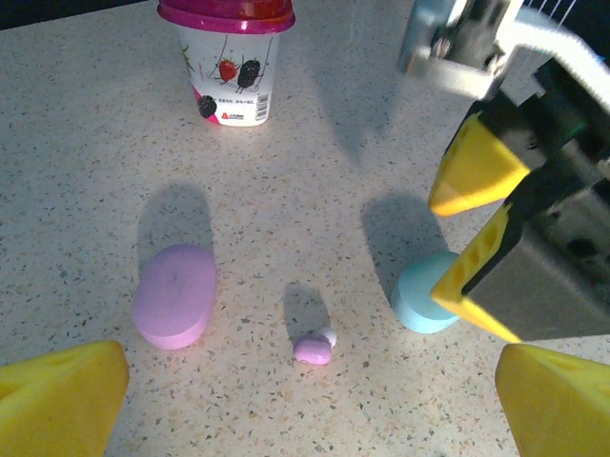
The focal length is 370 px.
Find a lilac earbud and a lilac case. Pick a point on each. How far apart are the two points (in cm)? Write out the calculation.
Lilac earbud: at (315, 349), depth ≈ 20.0 cm
Lilac case: at (175, 293), depth ≈ 19.9 cm
Offset in the image plane ≈ 8.1 cm
Depth offset = 20.0 − 19.9 = 0.1 cm
Straight-line distance = √(offset in the image plane² + depth offset²) = √(8.1² + 0.1²) = 8.1 cm
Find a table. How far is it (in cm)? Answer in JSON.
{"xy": [381, 113], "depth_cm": 37.3}
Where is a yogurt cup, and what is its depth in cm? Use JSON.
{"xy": [230, 58], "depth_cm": 28.0}
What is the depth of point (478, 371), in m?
0.215
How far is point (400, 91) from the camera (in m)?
0.404
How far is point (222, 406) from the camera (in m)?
0.190
